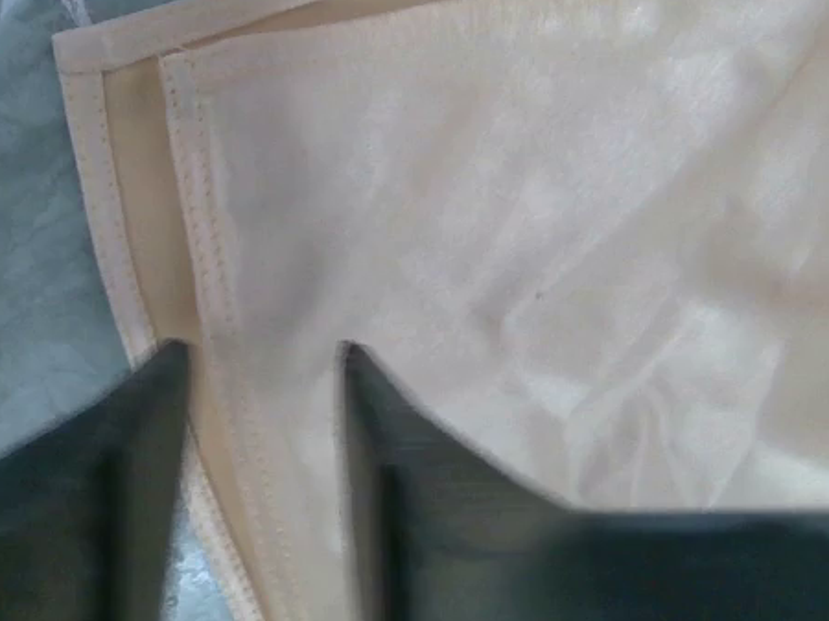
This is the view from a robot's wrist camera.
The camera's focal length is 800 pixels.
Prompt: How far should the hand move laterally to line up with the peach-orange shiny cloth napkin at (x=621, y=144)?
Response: right 8cm

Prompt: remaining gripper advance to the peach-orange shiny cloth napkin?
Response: approximately 5cm

